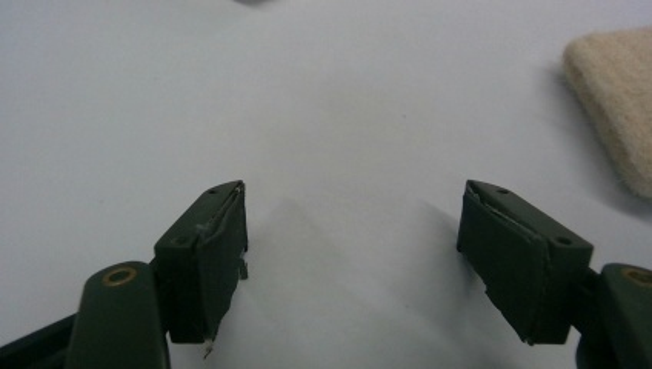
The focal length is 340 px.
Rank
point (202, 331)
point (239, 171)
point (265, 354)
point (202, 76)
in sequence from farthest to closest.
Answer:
1. point (202, 76)
2. point (239, 171)
3. point (265, 354)
4. point (202, 331)

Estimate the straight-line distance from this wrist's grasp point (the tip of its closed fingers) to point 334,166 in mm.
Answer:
17

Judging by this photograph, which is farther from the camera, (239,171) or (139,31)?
(139,31)

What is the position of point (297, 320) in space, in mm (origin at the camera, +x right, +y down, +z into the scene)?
(-8, 39, 96)

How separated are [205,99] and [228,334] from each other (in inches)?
3.63

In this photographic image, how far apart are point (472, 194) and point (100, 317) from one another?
0.082 metres

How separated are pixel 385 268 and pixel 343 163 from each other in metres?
0.040

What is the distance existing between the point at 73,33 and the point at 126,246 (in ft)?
0.406

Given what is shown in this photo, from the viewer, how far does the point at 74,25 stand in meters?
0.165

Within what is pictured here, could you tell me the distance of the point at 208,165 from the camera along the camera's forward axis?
0.401 feet

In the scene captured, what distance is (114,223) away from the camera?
111 mm

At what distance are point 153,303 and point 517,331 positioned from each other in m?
0.071

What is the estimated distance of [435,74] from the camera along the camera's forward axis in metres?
0.145

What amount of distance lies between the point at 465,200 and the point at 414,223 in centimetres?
2.6

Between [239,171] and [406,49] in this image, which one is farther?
[406,49]

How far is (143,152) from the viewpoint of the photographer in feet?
0.410

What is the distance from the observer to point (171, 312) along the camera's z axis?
6.2 centimetres

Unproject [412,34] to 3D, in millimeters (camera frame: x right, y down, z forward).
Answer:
(42, -71, 158)

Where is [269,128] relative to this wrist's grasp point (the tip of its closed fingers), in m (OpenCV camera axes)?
(-0.030, -0.028, 0.018)

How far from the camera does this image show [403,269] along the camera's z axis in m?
0.103

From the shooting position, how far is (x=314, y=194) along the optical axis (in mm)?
116

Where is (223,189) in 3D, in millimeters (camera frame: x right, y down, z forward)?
(-25, 1, 83)

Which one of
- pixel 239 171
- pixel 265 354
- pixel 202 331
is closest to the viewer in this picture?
pixel 202 331

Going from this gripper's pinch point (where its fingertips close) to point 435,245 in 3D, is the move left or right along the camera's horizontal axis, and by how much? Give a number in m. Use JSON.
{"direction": "right", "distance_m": 0.027}

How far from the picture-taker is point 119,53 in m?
0.154

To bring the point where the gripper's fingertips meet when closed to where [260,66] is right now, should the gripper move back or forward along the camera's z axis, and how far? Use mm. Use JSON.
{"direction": "forward", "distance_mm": 36}

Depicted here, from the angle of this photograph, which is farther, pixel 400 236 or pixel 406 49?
pixel 406 49
